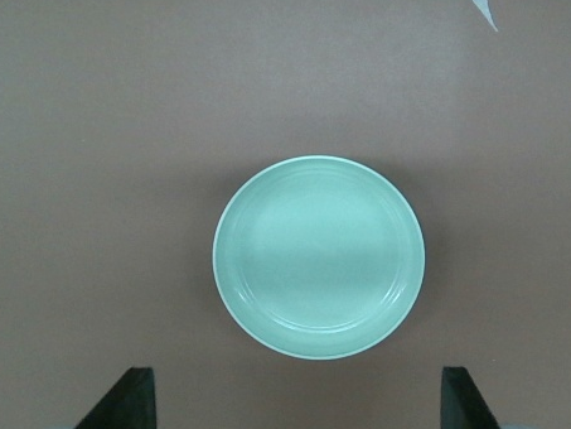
In reality, the green plate is 0.198 metres wide.
In camera coordinates, the green plate has a depth of 0.477 metres.
